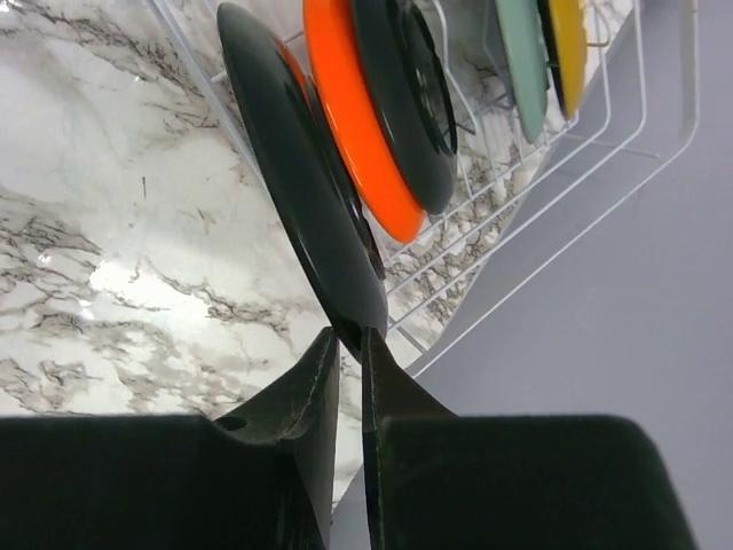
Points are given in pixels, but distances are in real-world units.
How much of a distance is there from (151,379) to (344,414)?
0.939 ft

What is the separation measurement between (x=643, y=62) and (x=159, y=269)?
0.493 m

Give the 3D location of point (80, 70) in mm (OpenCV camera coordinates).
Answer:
(-158, -113, 243)

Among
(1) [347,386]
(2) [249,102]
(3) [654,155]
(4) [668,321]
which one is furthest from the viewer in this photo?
(3) [654,155]

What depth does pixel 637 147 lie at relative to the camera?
422mm

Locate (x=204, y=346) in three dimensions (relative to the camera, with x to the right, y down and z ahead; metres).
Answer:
(-0.121, 0.051, 0.329)

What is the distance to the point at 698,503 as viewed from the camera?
0.285 m

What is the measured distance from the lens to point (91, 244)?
272 millimetres

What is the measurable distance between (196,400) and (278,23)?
27.1 centimetres

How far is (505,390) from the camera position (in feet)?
1.361

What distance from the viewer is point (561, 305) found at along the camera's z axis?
41.1 cm

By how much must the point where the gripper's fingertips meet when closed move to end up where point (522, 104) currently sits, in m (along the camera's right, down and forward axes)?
(0.093, -0.118, 0.106)

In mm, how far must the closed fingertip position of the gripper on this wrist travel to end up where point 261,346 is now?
221

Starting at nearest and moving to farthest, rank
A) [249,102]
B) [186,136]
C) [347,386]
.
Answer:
[347,386] < [249,102] < [186,136]

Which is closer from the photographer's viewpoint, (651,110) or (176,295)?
(176,295)

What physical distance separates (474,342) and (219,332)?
25.2cm

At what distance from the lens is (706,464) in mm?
291

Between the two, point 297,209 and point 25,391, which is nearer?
point 297,209

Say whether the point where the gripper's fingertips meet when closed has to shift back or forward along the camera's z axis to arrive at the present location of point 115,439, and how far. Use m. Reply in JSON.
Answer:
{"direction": "back", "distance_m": 0.116}

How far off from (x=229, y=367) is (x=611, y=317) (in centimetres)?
31.3

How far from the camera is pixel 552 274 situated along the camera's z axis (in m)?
0.431

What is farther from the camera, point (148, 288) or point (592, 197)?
point (592, 197)

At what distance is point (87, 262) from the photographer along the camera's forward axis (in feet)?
0.901

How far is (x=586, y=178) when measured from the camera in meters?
0.444

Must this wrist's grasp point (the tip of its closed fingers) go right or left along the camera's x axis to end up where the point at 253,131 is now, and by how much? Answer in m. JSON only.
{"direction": "left", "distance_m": 0.028}

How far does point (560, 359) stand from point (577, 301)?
54mm

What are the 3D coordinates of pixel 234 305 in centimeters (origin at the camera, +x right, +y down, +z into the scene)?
(-10.0, 2.1, 33.0)
